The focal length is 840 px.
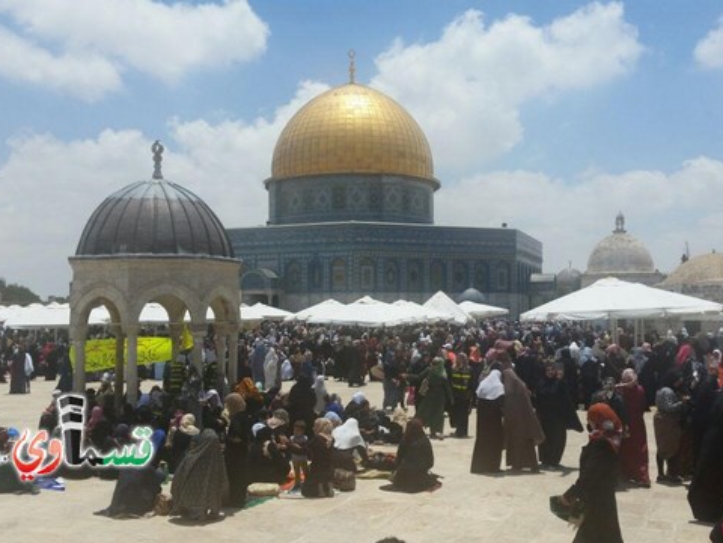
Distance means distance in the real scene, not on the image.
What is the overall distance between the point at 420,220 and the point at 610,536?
122ft

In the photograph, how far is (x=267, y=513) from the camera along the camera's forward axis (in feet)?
24.7

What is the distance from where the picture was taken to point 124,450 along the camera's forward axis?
866 cm

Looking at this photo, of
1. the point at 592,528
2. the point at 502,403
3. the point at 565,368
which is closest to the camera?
the point at 592,528

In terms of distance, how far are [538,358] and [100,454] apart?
238 inches

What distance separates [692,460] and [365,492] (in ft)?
10.9

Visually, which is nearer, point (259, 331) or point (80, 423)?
point (80, 423)

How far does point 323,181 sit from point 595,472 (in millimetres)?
36660

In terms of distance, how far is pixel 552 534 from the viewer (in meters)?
6.67

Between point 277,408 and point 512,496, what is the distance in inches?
134

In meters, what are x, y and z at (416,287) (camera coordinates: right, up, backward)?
(2.61, -0.75, -39.73)

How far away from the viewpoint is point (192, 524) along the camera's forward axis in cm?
721

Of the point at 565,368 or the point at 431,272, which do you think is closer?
the point at 565,368

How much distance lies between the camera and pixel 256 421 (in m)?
9.35

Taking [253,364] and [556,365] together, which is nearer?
[556,365]

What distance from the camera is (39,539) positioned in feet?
21.7

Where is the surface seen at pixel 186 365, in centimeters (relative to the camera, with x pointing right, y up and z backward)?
(-268, -144, -1282)

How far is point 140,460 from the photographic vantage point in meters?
8.18

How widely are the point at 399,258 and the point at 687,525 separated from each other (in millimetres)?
32686

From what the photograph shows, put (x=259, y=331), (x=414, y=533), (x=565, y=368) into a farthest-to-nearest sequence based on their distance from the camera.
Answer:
(x=259, y=331), (x=565, y=368), (x=414, y=533)

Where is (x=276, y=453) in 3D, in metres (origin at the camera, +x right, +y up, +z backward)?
(-0.87, -1.85, -8.54)

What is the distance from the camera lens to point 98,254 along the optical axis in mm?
11815

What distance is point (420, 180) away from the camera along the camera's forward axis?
42.6 m
